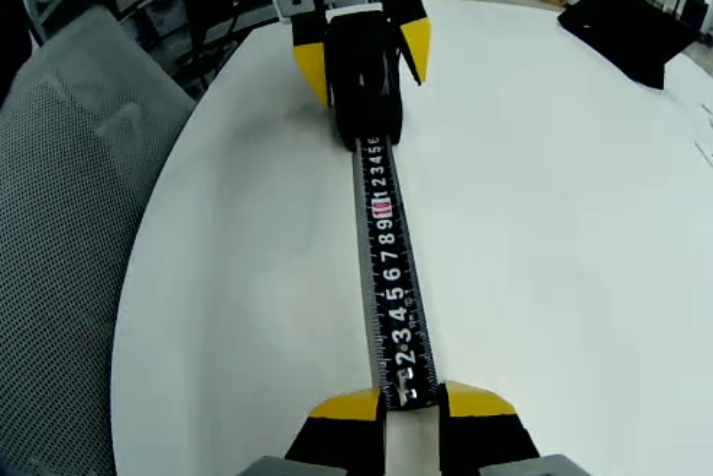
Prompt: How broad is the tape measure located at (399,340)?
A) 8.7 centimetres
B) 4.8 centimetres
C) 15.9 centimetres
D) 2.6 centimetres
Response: D) 2.6 centimetres

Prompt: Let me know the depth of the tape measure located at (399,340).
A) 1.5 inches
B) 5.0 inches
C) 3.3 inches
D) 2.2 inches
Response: B) 5.0 inches

